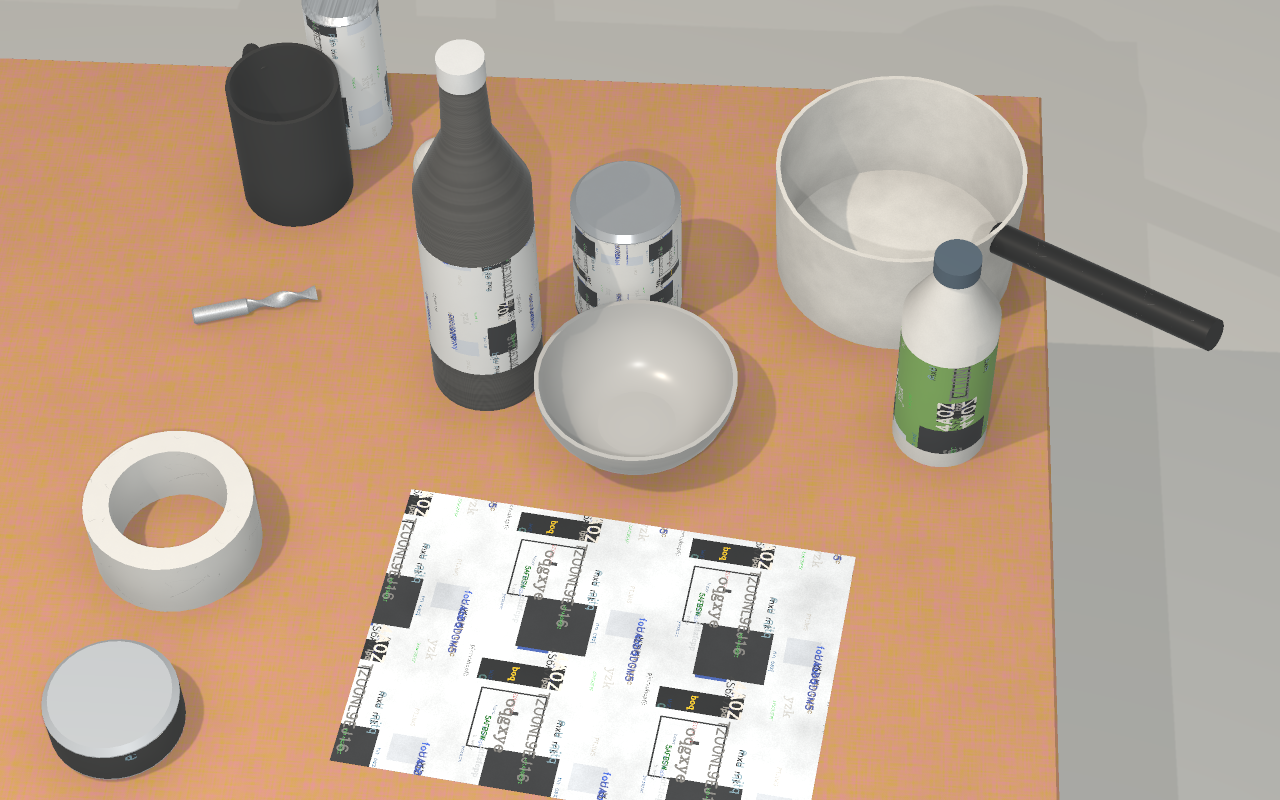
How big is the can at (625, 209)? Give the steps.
Physical size ~ 9.3 cm
Opposite edges: (623, 161), (630, 299)
Apparent size = sqrt((630 - 623)**2 + (299 - 161)**2) = 138 px
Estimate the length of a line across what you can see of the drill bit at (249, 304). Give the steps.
Physical size ~ 8.5 cm
Opposite edges: (193, 316), (315, 292)
Apparent size = sqrt((315 - 193)**2 + (316 - 292)**2) = 124 px
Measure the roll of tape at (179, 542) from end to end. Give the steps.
Physical size ~ 11.9 cm
Opposite edges: (148, 435), (199, 606)
Apparent size = sqrt((199 - 148)**2 + (606 - 435)**2) = 178 px
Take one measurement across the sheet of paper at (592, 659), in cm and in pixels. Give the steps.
Physical size ~ 29.6 cm
Opposite edges: (370, 626), (829, 696)
Apparent size = sqrt((829 - 370)**2 + (696 - 626)**2) = 464 px
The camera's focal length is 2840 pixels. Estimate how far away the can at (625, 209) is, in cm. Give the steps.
Distance from the camera = focal length * physical size / apparent size = 2840 * 9.3 / 138 = 191.4 cm
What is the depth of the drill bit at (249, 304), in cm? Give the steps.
Distance from the camera = focal length * physical size / apparent size = 2840 * 8.5 / 124 = 194.7 cm
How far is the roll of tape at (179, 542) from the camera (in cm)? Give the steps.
Distance from the camera = focal length * physical size / apparent size = 2840 * 11.9 / 178 = 189.9 cm
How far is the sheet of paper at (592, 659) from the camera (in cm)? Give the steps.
Distance from the camera = focal length * physical size / apparent size = 2840 * 29.6 / 464 = 181.2 cm
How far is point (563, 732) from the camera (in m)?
1.766
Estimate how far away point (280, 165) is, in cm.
197.2
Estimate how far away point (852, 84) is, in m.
1.969
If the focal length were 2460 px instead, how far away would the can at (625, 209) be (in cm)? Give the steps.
Distance from the camera = focal length * physical size / apparent size = 2460 * 9.3 / 138 = 165.8 cm
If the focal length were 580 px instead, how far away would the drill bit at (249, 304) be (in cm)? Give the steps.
Distance from the camera = focal length * physical size / apparent size = 580 * 8.5 / 124 = 39.8 cm
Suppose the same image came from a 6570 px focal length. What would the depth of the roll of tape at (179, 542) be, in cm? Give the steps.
Distance from the camera = focal length * physical size / apparent size = 6570 * 11.9 / 178 = 439.2 cm
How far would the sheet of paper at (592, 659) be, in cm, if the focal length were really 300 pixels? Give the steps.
Distance from the camera = focal length * physical size / apparent size = 300 * 29.6 / 464 = 19.1 cm
